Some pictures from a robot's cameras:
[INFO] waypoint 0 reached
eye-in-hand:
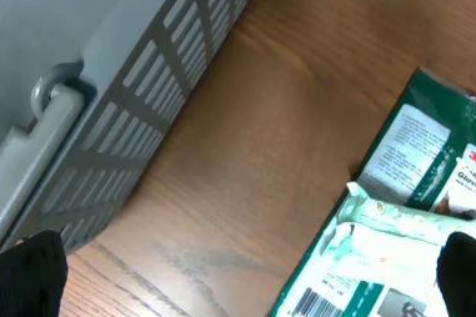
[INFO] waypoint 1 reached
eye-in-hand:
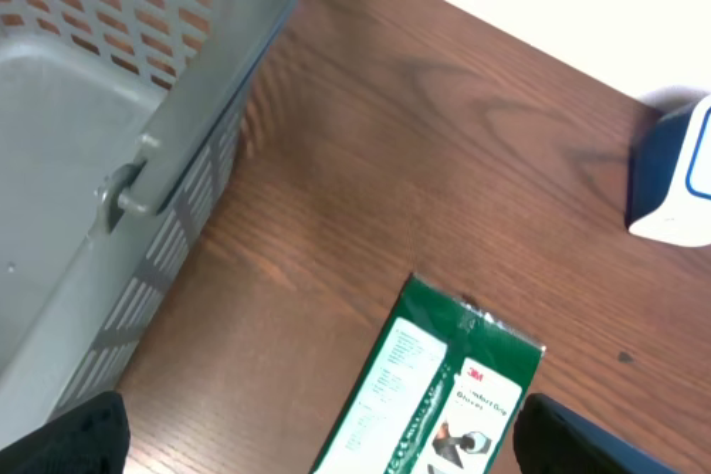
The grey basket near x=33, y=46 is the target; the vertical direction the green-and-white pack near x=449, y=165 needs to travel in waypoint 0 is up.
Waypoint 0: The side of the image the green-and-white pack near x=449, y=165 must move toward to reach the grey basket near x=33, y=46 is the left.
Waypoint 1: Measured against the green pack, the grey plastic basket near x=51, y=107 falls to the left in the image.
